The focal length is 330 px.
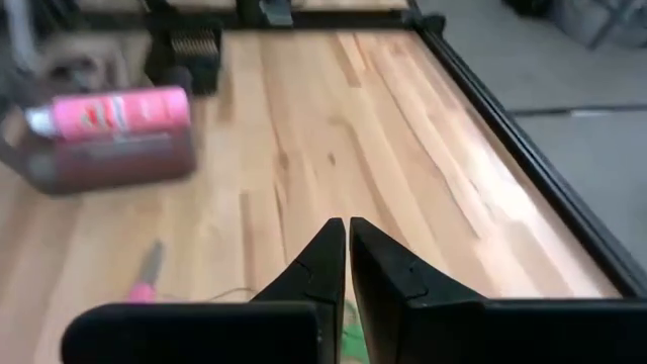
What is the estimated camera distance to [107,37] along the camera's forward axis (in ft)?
1.912

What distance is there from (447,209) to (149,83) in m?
0.488

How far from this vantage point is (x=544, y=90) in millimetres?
2275

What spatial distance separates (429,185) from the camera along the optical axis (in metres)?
0.451

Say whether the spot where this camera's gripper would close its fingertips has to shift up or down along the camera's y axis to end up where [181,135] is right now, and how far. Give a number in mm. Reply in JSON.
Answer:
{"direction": "up", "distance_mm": 72}

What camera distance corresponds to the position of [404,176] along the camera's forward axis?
45.6 centimetres

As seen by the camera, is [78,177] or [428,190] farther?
[428,190]

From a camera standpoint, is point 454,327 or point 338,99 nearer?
point 454,327

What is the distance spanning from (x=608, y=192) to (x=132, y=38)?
217.7 centimetres

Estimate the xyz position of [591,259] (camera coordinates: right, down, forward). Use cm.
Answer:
(33.5, 9.6, 40.3)

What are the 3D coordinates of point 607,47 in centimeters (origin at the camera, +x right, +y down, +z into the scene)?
(246.5, -116.8, 280.8)

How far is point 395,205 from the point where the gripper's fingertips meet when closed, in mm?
325

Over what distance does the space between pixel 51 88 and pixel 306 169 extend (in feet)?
1.076

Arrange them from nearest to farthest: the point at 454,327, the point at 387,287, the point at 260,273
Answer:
the point at 454,327 → the point at 387,287 → the point at 260,273

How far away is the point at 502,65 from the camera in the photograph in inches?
96.20

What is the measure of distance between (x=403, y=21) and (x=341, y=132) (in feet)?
1.290

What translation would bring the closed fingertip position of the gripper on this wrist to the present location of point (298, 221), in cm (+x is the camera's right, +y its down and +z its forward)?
(-3.9, 2.9, 28.4)

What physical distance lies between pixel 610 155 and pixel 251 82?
7.395 ft

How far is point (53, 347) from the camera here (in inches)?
11.25

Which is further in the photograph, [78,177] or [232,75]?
[232,75]

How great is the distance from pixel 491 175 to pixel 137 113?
1.551ft

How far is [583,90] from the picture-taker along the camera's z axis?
2.326m

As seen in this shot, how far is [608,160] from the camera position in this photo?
1.866 metres

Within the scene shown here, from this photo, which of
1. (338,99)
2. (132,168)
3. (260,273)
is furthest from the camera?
(338,99)

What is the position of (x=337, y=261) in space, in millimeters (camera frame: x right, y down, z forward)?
(3, 18, 76)

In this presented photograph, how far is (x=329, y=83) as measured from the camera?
576 mm

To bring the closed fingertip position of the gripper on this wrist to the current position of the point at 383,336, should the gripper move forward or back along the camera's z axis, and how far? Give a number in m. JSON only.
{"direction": "back", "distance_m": 0.038}
